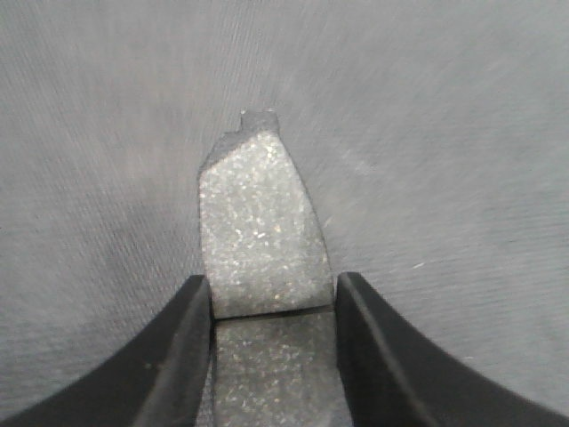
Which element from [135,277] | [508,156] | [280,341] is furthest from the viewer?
[508,156]

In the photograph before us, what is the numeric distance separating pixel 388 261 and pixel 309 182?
46 mm

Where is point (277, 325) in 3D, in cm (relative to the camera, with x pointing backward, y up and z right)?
(-11.0, -3.3, 0.1)

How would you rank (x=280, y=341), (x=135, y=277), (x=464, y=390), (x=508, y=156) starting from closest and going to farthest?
(x=464, y=390), (x=280, y=341), (x=135, y=277), (x=508, y=156)

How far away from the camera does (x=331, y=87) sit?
18.5 centimetres

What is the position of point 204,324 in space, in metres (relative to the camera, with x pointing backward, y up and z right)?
(-0.103, -0.030, -0.016)

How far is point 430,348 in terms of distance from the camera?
80mm

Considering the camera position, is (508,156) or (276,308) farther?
(508,156)

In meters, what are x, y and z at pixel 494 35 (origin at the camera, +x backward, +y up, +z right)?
(-0.208, 0.075, 0.103)

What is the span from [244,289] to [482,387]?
0.061 meters

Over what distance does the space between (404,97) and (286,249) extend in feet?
0.357

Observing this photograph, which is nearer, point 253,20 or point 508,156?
point 253,20

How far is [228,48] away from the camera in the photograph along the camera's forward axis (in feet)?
0.579

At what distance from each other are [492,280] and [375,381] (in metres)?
0.136

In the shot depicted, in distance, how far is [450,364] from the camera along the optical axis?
7.4 centimetres

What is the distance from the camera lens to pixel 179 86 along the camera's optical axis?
0.170 metres

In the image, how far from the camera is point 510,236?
0.195m

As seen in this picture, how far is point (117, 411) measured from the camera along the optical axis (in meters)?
0.062

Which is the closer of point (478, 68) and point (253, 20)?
point (253, 20)

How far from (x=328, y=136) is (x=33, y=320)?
128mm

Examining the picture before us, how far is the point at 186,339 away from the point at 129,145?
9.7 cm

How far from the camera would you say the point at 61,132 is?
159mm

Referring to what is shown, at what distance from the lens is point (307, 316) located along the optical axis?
111 mm
